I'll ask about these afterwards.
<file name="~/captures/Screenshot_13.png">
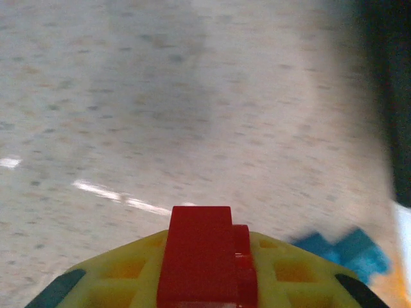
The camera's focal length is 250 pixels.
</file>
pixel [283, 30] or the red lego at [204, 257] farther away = Pixel [283, 30].
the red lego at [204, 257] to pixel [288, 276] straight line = 1 inch.
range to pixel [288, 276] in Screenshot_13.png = 3 inches.
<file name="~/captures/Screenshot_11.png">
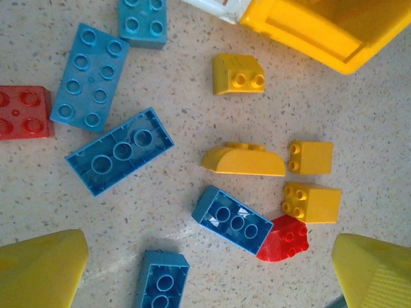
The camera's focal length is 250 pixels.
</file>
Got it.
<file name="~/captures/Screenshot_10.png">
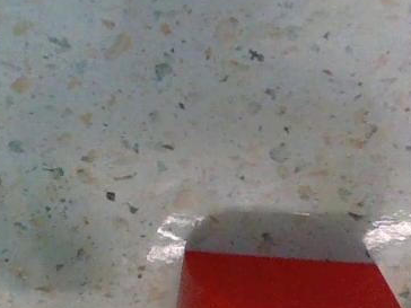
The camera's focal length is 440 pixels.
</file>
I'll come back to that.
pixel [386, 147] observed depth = 4 inches.
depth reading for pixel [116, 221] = 4 inches.
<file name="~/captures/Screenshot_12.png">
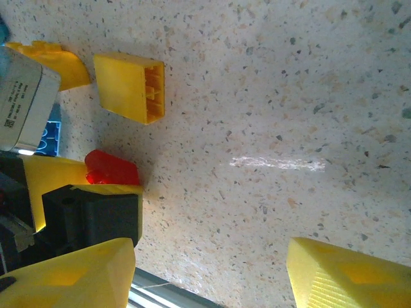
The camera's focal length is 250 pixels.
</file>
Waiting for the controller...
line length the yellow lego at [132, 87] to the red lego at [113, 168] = 3 inches.
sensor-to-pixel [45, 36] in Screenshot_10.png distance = 3 inches.
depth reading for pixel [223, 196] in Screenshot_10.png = 4 inches.
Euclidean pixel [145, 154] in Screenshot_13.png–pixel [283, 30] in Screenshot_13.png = 3 inches.
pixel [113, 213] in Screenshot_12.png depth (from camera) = 6 inches.
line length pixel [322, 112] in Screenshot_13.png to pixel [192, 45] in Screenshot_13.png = 3 inches.
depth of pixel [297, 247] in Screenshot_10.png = 4 inches.
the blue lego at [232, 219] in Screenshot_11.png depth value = 8 inches.
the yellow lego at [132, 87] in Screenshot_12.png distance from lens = 5 inches.
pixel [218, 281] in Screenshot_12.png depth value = 7 inches.
